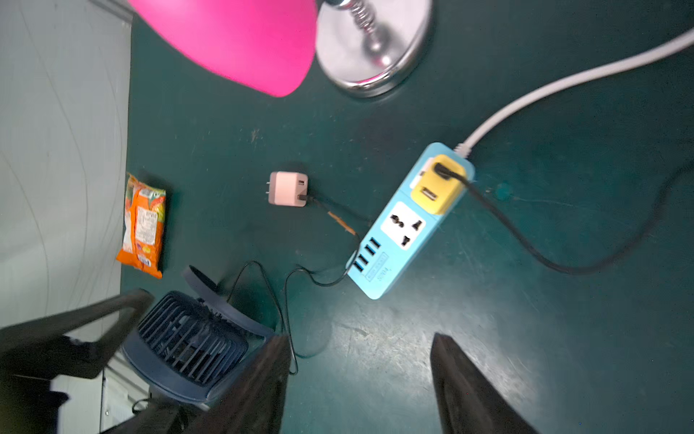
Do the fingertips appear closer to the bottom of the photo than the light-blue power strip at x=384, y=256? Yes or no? Yes.
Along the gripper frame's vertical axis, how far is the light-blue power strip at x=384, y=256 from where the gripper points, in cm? 6.3 centimetres down.
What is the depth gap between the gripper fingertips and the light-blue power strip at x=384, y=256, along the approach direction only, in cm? About 14.5 centimetres.
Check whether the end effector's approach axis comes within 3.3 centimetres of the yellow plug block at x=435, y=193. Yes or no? No.
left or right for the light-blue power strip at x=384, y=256 Right.
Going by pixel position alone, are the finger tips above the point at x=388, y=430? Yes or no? Yes.
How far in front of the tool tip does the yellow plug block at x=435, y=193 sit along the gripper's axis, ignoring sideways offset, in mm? About 114 millimetres.
